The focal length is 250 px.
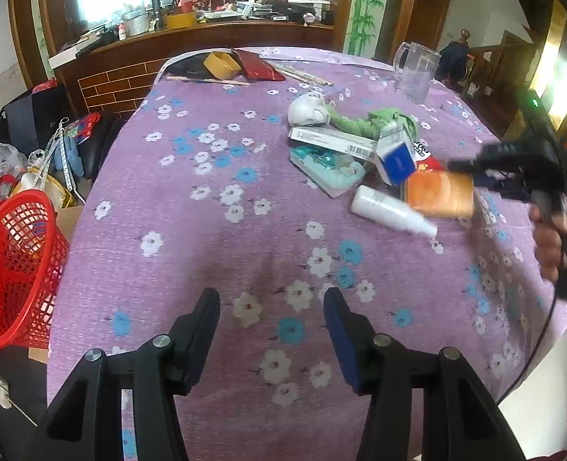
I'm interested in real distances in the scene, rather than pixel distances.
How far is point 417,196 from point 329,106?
8.08 inches

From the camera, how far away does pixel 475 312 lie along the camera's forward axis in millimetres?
191

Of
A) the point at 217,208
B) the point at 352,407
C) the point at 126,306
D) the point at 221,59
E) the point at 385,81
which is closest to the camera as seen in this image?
the point at 352,407

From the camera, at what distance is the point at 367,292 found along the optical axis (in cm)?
20.1

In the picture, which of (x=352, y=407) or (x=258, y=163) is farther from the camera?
(x=258, y=163)

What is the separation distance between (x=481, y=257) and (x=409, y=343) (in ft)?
0.546

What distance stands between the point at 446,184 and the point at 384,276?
0.140 meters

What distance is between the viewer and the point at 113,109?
78.1cm

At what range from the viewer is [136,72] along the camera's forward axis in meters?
0.662

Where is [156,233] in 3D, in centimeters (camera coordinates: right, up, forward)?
(-12.2, -0.3, 21.4)

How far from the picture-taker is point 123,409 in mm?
116

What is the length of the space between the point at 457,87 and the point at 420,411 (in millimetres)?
3486

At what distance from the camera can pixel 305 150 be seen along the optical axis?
0.896 feet

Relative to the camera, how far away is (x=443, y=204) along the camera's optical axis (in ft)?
0.773

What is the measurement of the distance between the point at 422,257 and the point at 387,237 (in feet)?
0.149

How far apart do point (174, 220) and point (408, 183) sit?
0.255 metres

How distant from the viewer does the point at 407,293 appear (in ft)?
0.664

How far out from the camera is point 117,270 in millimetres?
185

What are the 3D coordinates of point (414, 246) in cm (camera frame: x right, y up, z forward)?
(13.9, -1.7, 23.3)

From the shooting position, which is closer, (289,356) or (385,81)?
(289,356)

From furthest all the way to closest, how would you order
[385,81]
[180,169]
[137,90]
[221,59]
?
[137,90]
[385,81]
[221,59]
[180,169]

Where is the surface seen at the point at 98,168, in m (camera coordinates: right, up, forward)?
(-0.676, 0.229, 0.685)

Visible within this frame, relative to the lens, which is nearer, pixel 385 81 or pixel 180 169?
pixel 180 169
